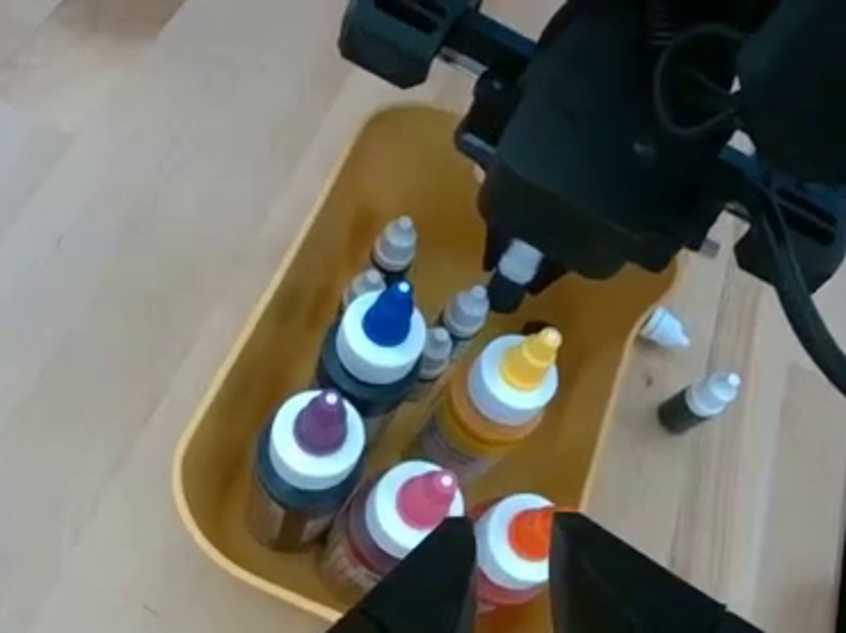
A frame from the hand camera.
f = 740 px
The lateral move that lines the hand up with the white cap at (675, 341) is 12.0 cm right.
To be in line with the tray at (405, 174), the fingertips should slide 1.7 cm left.
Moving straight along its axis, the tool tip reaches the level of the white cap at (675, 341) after 27.5 cm.
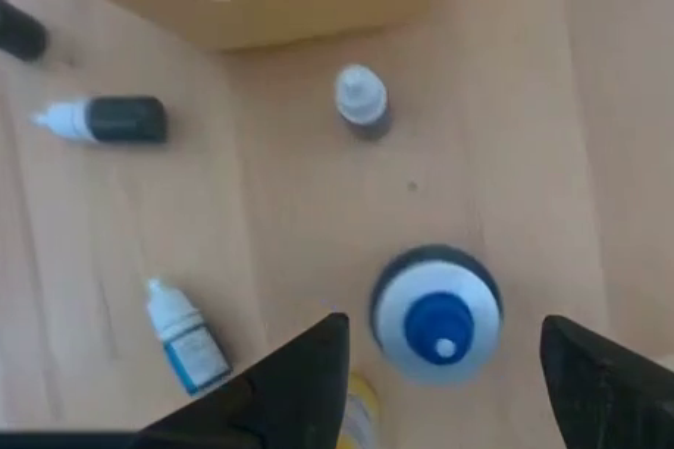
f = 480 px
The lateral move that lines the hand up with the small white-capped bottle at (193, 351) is 9.2 cm left.
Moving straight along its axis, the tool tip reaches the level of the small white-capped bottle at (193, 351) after 6.3 cm.
